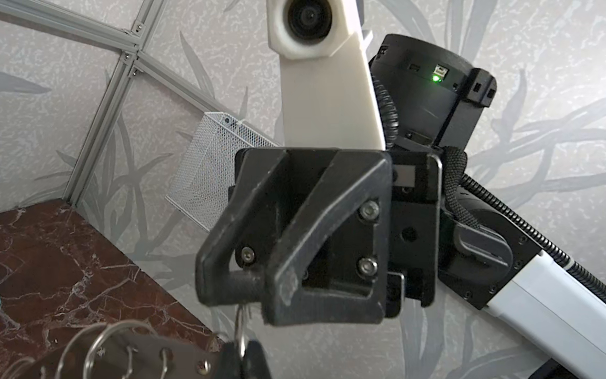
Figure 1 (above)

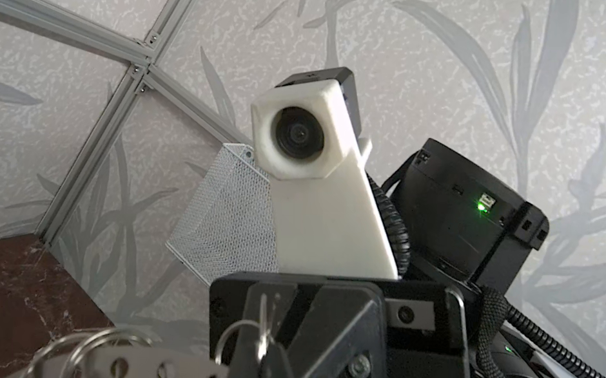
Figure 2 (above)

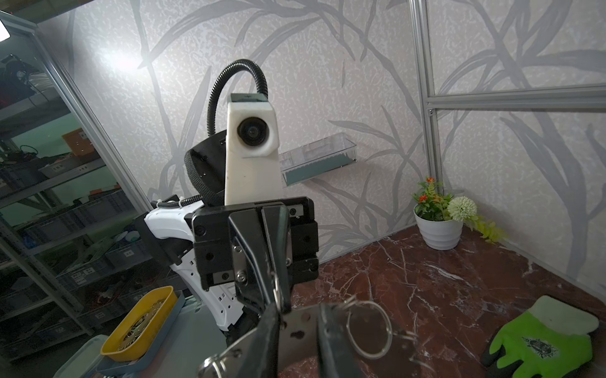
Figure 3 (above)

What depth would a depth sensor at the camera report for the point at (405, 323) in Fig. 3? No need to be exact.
52 cm
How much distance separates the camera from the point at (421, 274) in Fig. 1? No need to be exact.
18 cm
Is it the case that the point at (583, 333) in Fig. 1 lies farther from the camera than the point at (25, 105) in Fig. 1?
No
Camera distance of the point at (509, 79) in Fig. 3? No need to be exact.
49 cm
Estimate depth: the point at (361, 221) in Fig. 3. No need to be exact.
87 cm
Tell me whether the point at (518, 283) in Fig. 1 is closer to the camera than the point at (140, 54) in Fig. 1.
Yes
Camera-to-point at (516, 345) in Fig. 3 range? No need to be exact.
41 cm
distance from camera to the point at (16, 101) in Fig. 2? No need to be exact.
60 cm
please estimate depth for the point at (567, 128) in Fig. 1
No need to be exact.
63 cm
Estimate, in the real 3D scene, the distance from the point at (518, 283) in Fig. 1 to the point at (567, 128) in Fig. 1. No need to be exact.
47 cm
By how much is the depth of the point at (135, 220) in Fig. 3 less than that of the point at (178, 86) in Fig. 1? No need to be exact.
28 cm
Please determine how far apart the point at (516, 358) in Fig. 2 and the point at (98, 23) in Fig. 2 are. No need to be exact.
66 cm
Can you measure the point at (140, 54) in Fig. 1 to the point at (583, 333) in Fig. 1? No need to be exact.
78 cm
